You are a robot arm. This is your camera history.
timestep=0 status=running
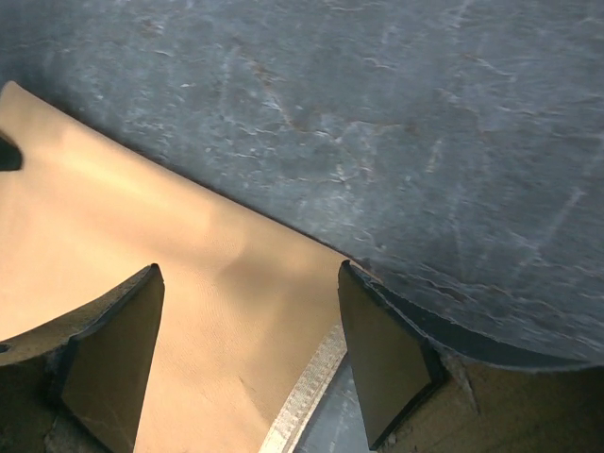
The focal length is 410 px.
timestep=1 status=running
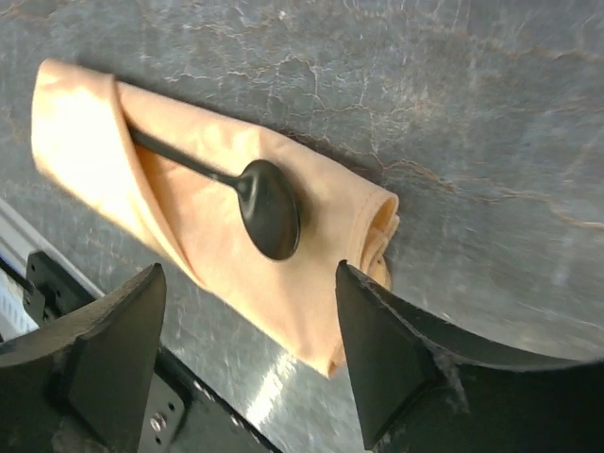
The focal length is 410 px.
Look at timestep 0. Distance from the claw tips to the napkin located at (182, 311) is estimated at 6cm.
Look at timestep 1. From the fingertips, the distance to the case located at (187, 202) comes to 10cm.
